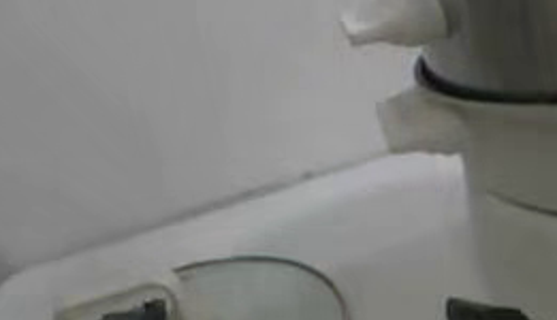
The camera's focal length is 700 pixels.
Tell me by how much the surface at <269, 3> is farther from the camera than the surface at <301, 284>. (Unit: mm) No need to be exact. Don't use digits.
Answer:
One hundred sixty-four millimetres.
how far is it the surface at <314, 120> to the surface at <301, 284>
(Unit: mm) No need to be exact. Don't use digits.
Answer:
Two hundred thirty-nine millimetres.
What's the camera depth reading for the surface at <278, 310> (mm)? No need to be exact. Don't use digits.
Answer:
Four hundred ninety-seven millimetres.
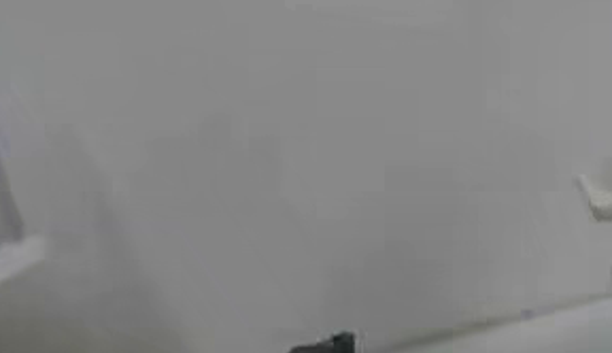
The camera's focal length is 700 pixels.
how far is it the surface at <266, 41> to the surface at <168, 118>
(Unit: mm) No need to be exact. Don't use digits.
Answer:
One hundred nineteen millimetres.
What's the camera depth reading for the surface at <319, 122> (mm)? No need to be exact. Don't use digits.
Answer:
Six hundred sixty-seven millimetres.
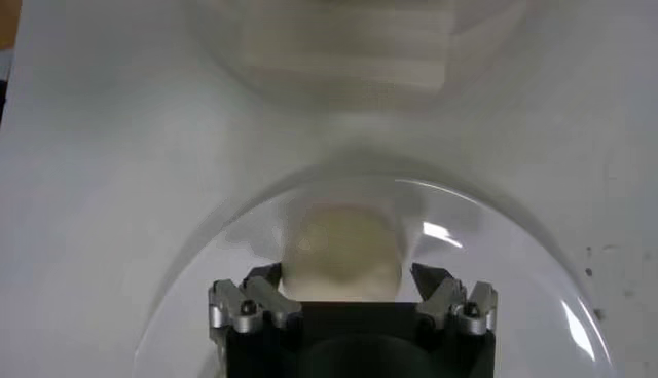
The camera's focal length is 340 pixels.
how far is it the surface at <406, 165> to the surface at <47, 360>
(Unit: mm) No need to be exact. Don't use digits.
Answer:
Two hundred seventy-six millimetres.
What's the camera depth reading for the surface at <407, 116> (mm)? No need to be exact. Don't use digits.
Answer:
Two hundred forty-four millimetres.
